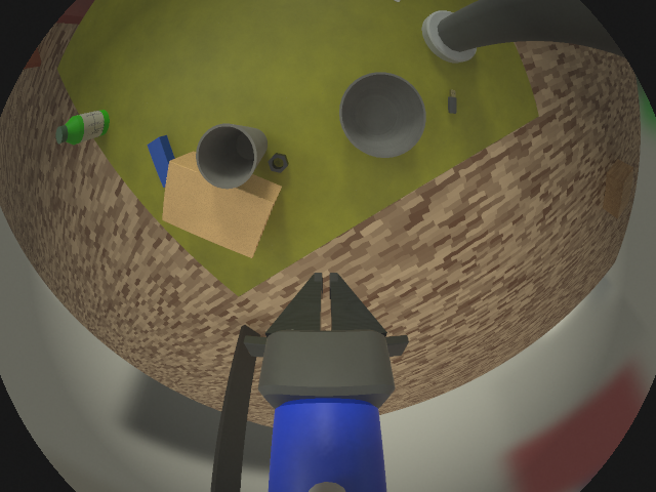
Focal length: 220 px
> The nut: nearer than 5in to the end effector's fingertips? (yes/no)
no
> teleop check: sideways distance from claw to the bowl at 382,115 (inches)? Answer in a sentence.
With respect to the gripper tips, the lateral displacement of the bowl is 3.2in right.
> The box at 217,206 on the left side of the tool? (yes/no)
yes
